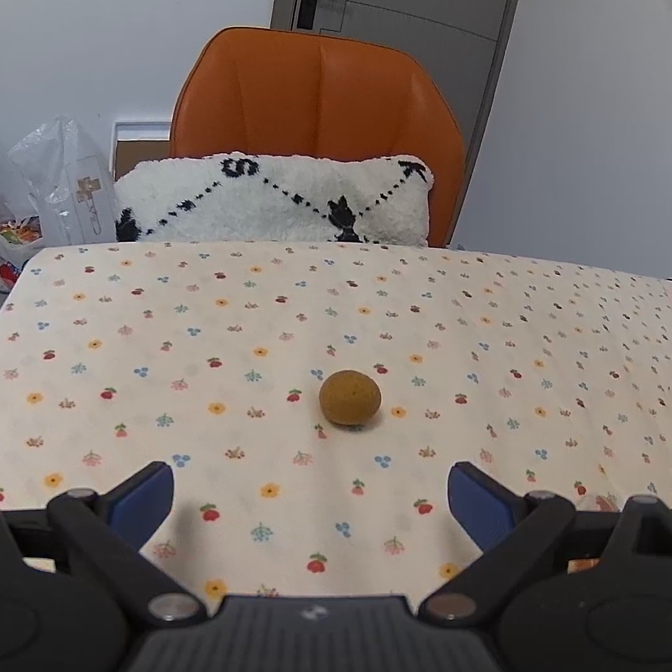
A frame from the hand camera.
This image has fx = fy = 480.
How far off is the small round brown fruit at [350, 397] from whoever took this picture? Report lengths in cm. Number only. 20.9
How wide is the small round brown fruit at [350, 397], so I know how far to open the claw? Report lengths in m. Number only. 0.028
